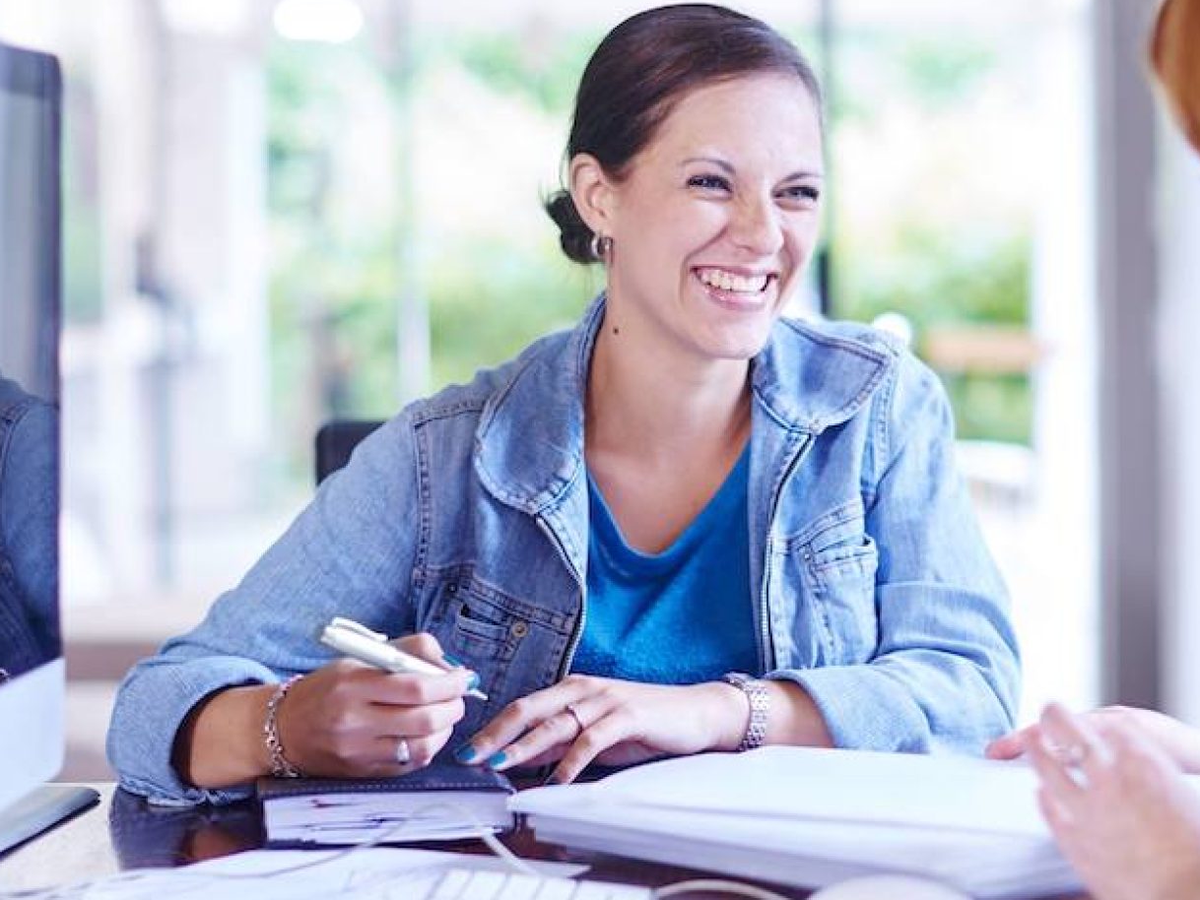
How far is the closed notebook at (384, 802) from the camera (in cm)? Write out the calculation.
Edge pixels: (256, 807), (513, 794)
Actual size ≈ 16.5 cm
Apparent size = sqrt((513 - 256)^2 + (807 - 794)^2) = 257 px
Focal length ≈ 1830 px
Distance = focal length * actual size / apparent size = 1830 * 16.5 / 257 = 117.5 cm
